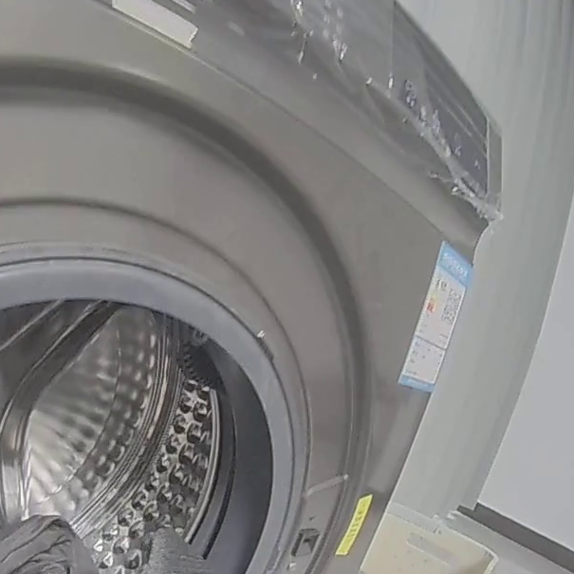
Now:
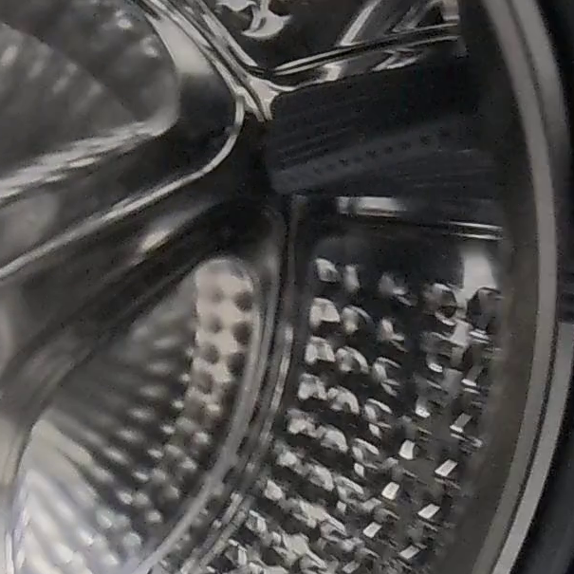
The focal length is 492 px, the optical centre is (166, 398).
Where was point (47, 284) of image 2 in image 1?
[31, 343]
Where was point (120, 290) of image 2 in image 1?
[68, 341]
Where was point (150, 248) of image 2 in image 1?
[79, 318]
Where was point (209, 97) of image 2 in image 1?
hidden
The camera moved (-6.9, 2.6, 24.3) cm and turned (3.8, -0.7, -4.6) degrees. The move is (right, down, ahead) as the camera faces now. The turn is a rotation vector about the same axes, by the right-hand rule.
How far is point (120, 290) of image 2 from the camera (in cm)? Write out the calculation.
In image 1: (68, 341)
Lens distortion: small
Without the rotation = (68, 341) rotated by (-3.8, 0.7, 4.6) degrees = (78, 367)
Parallax in y = 367 − 290 = 77 px
Pixels from centre = 367 − 398 = -31 px
Depth = (focal length × move down − pixels from centre × move ahead) ÷ parallax = (492 × 2.6 − (-31) × 24.3) ÷ 77 = (1279.2 − (-753.3)) ÷ 77 = 2032.5 ÷ 77 = 26.4 cm
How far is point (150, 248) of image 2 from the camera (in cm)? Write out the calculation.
In image 1: (79, 318)
Lens distortion: small
Without the rotation = (79, 318) rotated by (-3.8, 0.7, 4.6) degrees = (91, 345)
Parallax in y = 345 − 248 = 97 px
Pixels from centre = 345 − 398 = -53 px
Depth = (focal length × move down − pixels from centre × move ahead) ÷ parallax = (492 × 2.6 − (-53) × 24.3) ÷ 97 = (1279.2 − (-1287.9)) ÷ 97 = 2567.1 ÷ 97 = 26.5 cm
